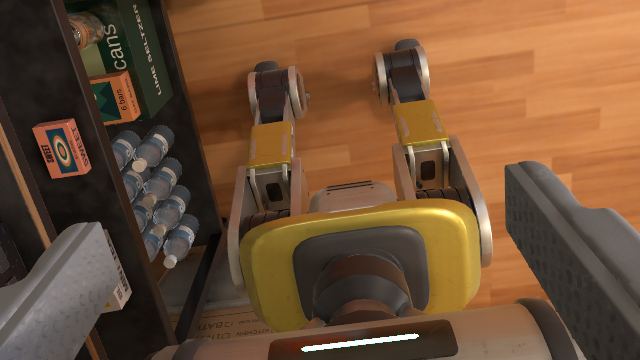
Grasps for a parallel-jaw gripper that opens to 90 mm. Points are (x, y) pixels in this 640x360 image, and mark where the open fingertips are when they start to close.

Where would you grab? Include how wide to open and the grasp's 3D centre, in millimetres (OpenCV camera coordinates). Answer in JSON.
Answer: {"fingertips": [[39, 154], [90, 146]], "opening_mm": 89, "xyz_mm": [-422, -48, 902]}

